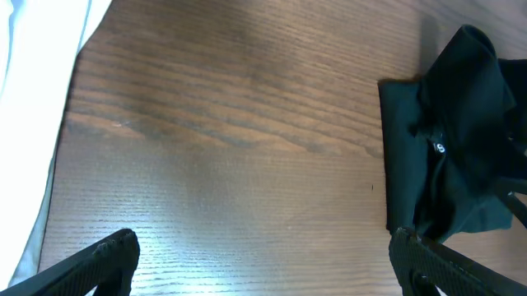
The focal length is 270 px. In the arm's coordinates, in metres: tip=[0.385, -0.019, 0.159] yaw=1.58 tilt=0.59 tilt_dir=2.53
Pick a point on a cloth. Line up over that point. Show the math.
Cloth: pixel (453, 113)
Where the gripper would land: (199, 185)
Gap right in the image: about 0.290 m
Gap up in the image: about 0.081 m
Image right, in the arm's axes = (cos(yaw), sin(yaw)) = (cos(1.58), sin(1.58)) = (-0.009, 1.000)
Image up, in the arm's axes = (-sin(yaw), cos(yaw)) = (-1.000, -0.009)
Move = gap right * image right + gap up * image up = 0.290 * (-0.009, 1.000) + 0.081 * (-1.000, -0.009) = (-0.084, 0.289) m
New position = tip + move = (0.385, -0.019) + (-0.084, 0.289) = (0.301, 0.270) m
Length of the move = sqrt((-0.084)^2 + 0.289^2) = 0.301 m
Lined up before moving (within 0.02 m)? 0.301 >= 0.02, so no
